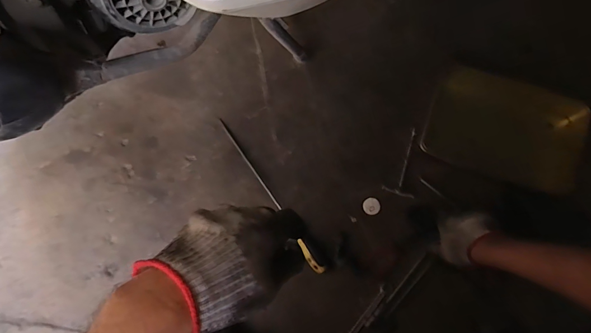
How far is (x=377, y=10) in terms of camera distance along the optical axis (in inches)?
34.23

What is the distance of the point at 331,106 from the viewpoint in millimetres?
811

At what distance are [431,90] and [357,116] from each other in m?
0.184

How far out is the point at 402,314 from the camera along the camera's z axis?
0.677 m

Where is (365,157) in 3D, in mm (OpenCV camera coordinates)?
(155, -20, 767)

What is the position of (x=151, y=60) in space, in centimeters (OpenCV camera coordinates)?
(-22.2, -16.4, 53.4)

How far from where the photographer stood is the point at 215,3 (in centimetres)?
34.6

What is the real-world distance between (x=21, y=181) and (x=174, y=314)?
0.793 metres

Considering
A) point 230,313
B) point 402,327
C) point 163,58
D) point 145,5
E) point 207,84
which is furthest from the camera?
point 207,84

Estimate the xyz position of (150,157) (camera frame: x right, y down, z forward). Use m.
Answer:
(-0.332, -0.021, 0.789)

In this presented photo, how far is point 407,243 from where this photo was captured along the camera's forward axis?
71.9 centimetres

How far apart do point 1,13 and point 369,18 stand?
0.733 metres

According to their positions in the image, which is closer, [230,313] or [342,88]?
[230,313]

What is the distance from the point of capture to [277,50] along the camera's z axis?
2.832ft

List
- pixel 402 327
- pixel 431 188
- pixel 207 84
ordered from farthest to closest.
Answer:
1. pixel 207 84
2. pixel 431 188
3. pixel 402 327

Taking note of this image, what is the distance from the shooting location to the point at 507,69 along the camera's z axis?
2.847 ft

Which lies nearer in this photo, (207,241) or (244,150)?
(207,241)

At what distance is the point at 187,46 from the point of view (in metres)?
0.561

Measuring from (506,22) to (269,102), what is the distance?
60.2 cm

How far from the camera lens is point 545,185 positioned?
0.893 metres

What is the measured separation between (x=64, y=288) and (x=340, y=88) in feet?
2.474

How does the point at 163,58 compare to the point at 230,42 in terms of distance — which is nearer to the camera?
the point at 163,58

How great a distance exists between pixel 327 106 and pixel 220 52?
29.8 centimetres
